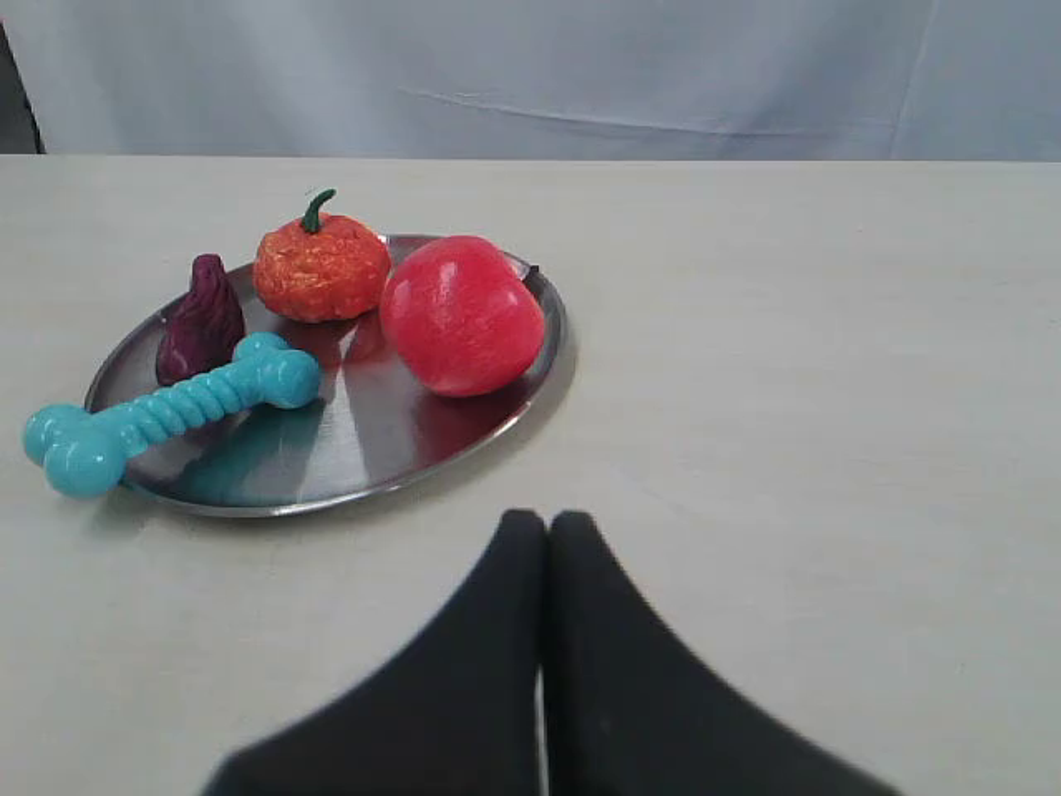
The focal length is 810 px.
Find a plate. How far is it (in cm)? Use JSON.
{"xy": [373, 431], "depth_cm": 40.9}
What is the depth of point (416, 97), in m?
1.065
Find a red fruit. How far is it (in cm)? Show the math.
Position in the image: (461, 319)
Endpoints: (415, 253), (506, 383)
Apparent size = sqrt((506 - 415)**2 + (383 - 253)**2) = 159 px
True size ~ 8.0 cm
Distance from the camera = focal length * true size / apparent size = 810 * 8.0 / 159 = 40.8 cm
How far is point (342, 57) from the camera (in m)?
1.047
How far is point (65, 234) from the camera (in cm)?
64.9
